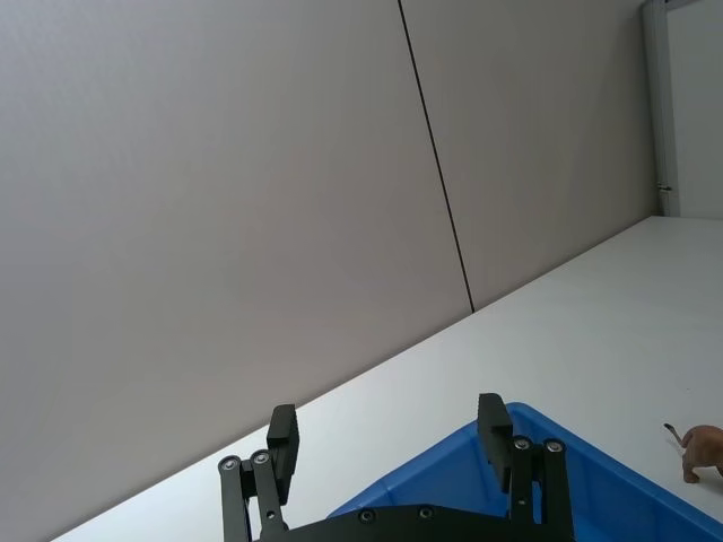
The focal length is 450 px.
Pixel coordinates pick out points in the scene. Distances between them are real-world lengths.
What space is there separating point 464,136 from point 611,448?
42.4 centimetres

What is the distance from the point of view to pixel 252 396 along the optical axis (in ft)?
1.747

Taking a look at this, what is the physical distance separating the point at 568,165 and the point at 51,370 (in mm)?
744

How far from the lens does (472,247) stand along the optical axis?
0.662 metres

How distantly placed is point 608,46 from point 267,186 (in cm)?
60.2

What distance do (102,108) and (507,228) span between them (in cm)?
54.8

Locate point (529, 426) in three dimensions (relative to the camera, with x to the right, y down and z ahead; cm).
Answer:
(12.5, 11.4, 32.8)

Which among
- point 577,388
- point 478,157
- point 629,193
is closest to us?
point 577,388

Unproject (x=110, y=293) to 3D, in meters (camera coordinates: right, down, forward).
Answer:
(-0.246, 0.020, 0.434)

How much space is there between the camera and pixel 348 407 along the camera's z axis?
0.501 metres

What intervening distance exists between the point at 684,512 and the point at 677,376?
0.210m

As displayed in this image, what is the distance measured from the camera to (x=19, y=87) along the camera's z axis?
1.253 feet

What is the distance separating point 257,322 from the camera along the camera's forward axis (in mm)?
519

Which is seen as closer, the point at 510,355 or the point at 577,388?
the point at 577,388

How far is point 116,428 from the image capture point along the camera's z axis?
1.519ft

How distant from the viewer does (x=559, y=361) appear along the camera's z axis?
0.452m

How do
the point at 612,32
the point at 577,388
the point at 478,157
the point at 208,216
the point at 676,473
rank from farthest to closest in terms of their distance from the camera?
the point at 612,32 > the point at 478,157 > the point at 208,216 > the point at 577,388 > the point at 676,473

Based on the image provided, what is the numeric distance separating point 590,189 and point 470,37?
0.335m

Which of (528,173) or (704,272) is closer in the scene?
(704,272)

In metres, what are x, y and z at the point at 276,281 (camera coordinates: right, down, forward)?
(-0.098, 0.010, 0.521)

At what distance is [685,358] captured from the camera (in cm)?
42.4

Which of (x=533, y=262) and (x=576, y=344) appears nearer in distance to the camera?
(x=576, y=344)

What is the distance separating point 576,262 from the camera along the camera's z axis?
662 millimetres
